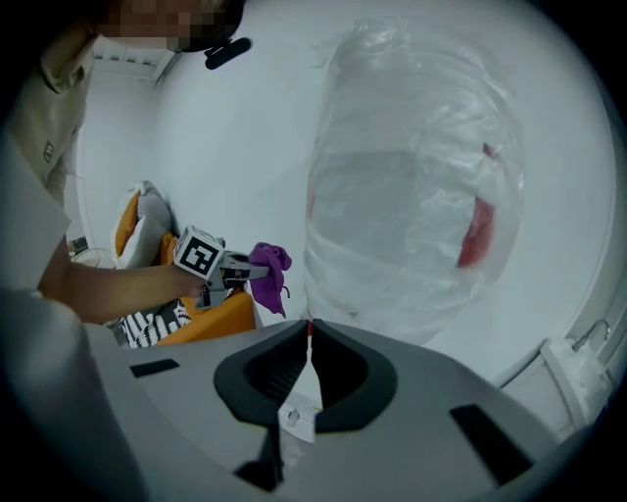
Measured from the camera, point (202, 261) is 21 centimetres away.
Between point (409, 374) and point (268, 280), the one lying at greater depth is point (268, 280).
Point (273, 231) appears at a camera distance of 56 centimetres.
Point (246, 324) is more remote from the camera than point (220, 312) by 12 centimetres.
Point (273, 160) is at a depth of 47 centimetres.
